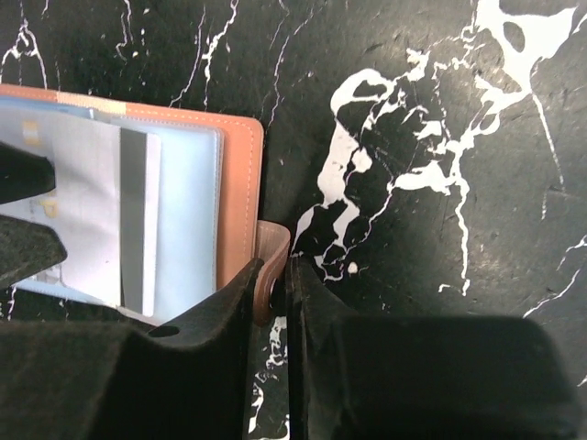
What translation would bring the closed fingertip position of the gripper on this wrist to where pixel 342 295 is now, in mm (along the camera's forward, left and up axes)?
(2, -28, -14)

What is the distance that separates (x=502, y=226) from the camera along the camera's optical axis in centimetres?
12.6

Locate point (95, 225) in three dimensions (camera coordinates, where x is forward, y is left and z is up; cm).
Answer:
(16.3, 9.0, -0.1)

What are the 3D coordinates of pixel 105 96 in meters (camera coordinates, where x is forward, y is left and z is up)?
(0.154, 0.081, 0.055)

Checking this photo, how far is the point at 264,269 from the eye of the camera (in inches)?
5.15

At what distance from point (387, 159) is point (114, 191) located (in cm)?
11.5

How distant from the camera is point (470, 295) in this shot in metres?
0.14

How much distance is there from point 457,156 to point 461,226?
26mm

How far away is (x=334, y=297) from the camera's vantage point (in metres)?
0.10

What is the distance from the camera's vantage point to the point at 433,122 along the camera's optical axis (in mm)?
122

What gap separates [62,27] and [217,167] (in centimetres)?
9.1

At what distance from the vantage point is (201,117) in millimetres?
143

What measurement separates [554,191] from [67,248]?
0.20 m

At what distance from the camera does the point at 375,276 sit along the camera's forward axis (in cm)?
14.5

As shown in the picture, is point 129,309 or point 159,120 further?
point 129,309

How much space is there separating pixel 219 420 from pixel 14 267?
8.4cm

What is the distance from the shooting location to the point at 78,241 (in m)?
0.17

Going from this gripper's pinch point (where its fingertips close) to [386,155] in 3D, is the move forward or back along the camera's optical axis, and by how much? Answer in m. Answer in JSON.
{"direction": "back", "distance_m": 0.020}

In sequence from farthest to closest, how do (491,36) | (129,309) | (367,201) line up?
1. (129,309)
2. (367,201)
3. (491,36)

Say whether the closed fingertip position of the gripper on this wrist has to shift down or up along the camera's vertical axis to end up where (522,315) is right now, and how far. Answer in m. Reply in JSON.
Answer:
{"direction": "down", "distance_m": 0.018}

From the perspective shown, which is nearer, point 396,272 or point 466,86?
point 466,86

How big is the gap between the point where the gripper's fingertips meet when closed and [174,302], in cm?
5.3

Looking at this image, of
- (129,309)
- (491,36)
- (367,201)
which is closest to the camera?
(491,36)

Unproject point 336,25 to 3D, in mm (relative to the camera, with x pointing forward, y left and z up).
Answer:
(121, -14, 67)

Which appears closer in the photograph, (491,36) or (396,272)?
(491,36)

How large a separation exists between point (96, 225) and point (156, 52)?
0.08m

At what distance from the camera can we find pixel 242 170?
0.14 meters
